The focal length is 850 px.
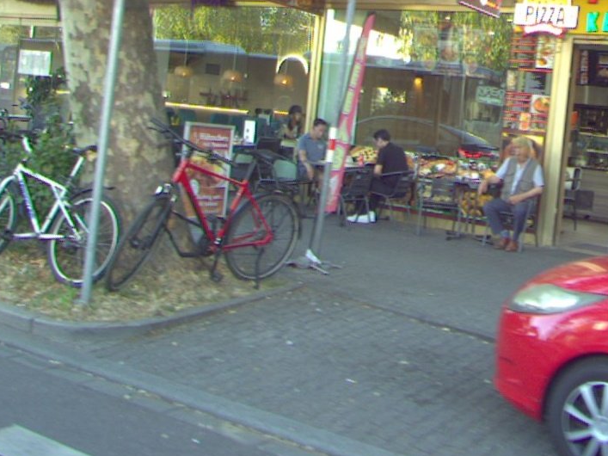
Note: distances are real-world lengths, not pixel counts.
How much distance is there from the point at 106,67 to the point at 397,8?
6011mm

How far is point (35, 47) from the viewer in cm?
1799

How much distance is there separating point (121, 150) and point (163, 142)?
12.1 inches

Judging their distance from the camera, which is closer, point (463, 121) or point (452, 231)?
point (452, 231)

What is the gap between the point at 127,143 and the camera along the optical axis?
251 inches

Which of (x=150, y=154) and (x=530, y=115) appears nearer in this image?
(x=150, y=154)

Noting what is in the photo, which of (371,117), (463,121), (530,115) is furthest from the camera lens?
(463,121)

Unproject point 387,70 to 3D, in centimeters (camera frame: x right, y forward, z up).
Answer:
(126, 1253, 226)

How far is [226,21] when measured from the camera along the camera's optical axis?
53.7ft

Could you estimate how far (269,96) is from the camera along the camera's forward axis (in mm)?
21058

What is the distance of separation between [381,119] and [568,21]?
12.1ft

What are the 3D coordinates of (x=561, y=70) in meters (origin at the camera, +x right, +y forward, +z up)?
(3.09, 9.76, 1.80)

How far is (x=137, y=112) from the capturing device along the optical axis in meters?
6.23

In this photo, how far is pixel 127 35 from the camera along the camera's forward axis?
599cm

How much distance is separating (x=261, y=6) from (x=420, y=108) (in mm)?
2923

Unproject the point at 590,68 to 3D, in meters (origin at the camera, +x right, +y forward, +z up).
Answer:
(4.53, 12.83, 2.42)

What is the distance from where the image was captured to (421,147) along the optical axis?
13511 millimetres

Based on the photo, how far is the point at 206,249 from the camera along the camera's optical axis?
666cm

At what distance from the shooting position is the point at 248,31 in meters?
17.8

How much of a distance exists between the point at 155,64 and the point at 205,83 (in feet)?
50.2

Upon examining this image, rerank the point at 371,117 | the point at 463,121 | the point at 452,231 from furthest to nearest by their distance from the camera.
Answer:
the point at 463,121 > the point at 371,117 > the point at 452,231

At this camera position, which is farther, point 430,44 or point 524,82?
point 430,44

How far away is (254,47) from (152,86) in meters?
14.3
